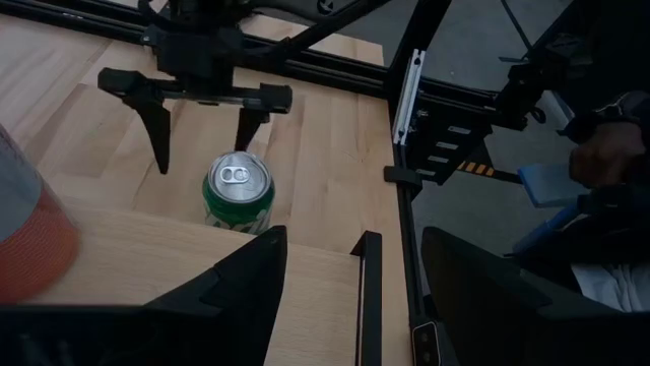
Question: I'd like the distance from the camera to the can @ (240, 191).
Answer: 10.9 inches.

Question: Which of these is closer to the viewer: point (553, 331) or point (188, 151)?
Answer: Point (553, 331).

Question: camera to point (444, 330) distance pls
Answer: 12.5 inches.

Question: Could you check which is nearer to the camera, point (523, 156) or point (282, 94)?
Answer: Point (282, 94).

